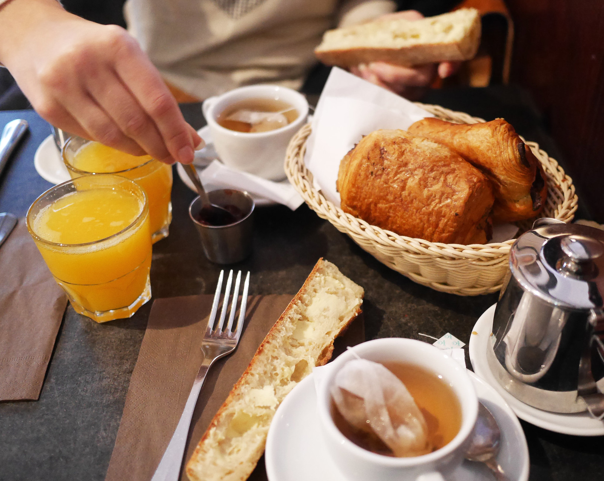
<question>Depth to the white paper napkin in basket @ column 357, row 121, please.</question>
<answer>0.516 meters</answer>
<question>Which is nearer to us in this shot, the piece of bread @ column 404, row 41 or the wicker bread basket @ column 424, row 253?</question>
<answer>The wicker bread basket</answer>
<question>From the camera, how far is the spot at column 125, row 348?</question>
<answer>0.432 meters</answer>
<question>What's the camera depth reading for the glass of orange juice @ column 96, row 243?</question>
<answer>0.410 meters</answer>
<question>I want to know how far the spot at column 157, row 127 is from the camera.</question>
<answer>0.442 meters</answer>
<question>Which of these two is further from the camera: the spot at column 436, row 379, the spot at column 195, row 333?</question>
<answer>The spot at column 195, row 333</answer>
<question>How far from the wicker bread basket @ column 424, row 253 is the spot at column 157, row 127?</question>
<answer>0.212 meters</answer>
